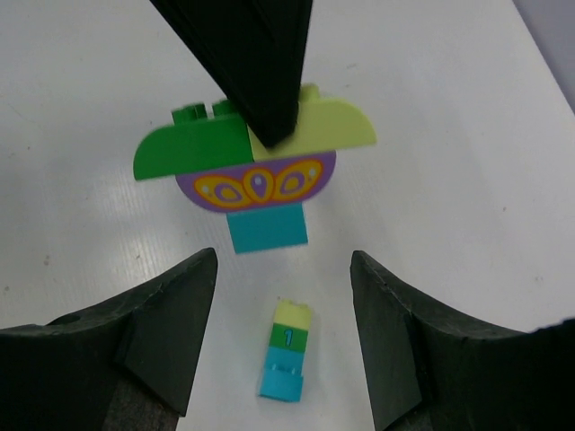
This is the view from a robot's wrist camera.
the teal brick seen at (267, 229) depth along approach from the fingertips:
0.3 inches
